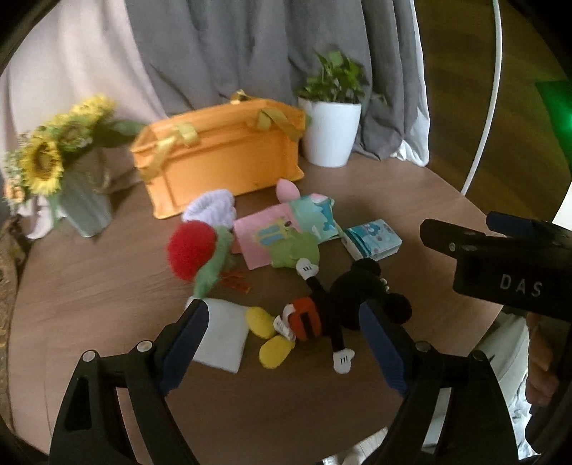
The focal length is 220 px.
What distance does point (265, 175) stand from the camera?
39.2 centimetres

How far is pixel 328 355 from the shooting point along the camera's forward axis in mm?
202

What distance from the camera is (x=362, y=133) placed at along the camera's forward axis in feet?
1.736

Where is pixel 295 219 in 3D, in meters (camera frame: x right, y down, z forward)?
(0.017, -0.034, 0.311)

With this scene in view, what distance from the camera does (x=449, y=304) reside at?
230 millimetres

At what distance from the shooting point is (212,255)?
0.239 metres

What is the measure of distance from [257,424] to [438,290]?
0.278 metres

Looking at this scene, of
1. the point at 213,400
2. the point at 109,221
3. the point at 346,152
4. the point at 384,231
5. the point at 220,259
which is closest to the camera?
the point at 213,400

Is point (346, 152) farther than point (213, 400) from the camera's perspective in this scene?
Yes

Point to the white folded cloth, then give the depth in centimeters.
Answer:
(223, 334), 21.2 centimeters

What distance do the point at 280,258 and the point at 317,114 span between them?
305 millimetres

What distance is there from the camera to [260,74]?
1.242 feet

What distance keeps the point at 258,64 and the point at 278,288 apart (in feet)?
1.485

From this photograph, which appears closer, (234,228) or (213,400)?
(213,400)

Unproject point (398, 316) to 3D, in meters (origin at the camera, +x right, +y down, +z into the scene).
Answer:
(0.120, 0.076, 0.197)

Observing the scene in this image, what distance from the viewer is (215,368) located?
0.627ft

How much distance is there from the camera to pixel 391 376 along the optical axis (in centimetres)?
6.4

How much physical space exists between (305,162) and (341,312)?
390 millimetres

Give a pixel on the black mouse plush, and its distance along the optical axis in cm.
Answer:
[343, 304], 20.0 cm
